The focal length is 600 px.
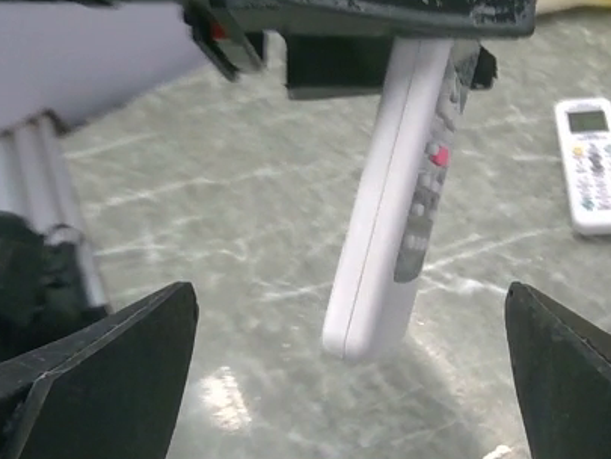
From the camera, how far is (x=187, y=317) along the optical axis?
14.7cm

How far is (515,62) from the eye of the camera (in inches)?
22.14

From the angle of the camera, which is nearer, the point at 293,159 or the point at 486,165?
the point at 486,165

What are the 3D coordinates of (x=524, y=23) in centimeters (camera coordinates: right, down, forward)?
(6.0, -5.6, 15.6)

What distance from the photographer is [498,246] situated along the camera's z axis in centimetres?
46.0

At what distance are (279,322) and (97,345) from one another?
37.4 centimetres

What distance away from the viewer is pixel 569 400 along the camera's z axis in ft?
0.317

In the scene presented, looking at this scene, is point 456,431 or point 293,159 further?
point 293,159

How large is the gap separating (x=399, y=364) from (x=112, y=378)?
34.7cm

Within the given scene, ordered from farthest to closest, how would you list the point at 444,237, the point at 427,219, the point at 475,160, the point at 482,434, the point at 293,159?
the point at 293,159 → the point at 475,160 → the point at 444,237 → the point at 482,434 → the point at 427,219

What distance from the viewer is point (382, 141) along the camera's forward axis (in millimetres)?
170

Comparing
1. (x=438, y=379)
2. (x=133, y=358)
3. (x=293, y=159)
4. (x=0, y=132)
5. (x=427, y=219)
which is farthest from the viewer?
(x=0, y=132)

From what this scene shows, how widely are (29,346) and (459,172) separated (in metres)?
0.361

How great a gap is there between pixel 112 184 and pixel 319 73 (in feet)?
1.421

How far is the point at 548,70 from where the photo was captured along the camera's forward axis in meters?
0.547

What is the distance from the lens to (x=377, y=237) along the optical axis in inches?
6.60

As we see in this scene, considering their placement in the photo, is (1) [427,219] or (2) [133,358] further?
(1) [427,219]

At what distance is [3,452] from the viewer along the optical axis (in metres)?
0.078

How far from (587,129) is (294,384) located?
1.034 feet

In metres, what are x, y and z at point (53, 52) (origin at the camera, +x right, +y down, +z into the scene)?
(-0.262, -0.186, 0.647)

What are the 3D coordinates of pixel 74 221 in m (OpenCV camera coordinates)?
(-0.219, -0.008, 0.591)

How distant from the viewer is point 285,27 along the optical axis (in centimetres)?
15.6

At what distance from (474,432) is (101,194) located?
41.7 cm
